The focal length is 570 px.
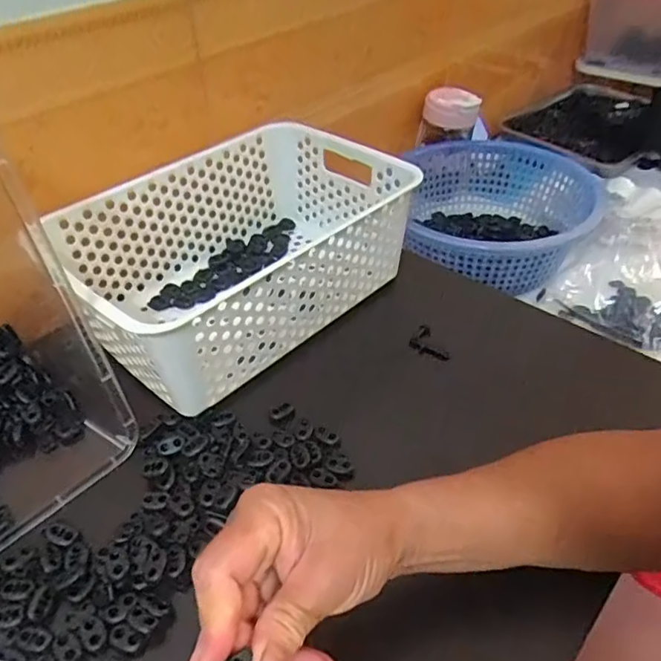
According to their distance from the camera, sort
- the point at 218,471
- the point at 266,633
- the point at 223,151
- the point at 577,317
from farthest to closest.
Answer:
the point at 577,317 → the point at 223,151 → the point at 218,471 → the point at 266,633

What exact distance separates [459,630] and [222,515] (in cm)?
16.9

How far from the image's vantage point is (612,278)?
713 millimetres

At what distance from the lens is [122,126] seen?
20.84 inches

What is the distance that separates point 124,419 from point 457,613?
26.9 centimetres

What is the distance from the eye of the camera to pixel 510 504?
30.3cm

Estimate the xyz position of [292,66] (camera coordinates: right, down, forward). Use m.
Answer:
(-0.051, -0.357, 0.769)

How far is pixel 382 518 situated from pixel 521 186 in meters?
0.653

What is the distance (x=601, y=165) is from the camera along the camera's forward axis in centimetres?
81.7

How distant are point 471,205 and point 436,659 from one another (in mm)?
653

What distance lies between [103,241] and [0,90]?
0.475ft

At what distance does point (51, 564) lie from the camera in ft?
1.184

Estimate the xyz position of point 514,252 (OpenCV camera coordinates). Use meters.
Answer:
(0.201, -0.086, 0.622)

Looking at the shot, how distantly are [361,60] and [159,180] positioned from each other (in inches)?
12.16

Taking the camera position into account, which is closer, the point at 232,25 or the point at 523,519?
the point at 523,519

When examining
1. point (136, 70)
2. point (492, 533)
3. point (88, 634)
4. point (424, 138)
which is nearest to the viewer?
point (492, 533)

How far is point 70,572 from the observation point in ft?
1.160

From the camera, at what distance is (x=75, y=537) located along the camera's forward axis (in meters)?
0.380

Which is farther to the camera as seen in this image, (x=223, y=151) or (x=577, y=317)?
(x=577, y=317)

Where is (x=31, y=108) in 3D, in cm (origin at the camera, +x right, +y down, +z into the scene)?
(-23.8, -17.7, 45.3)

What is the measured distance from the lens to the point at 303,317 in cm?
48.8

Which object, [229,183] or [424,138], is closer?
[229,183]

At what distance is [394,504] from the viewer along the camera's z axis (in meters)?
0.286
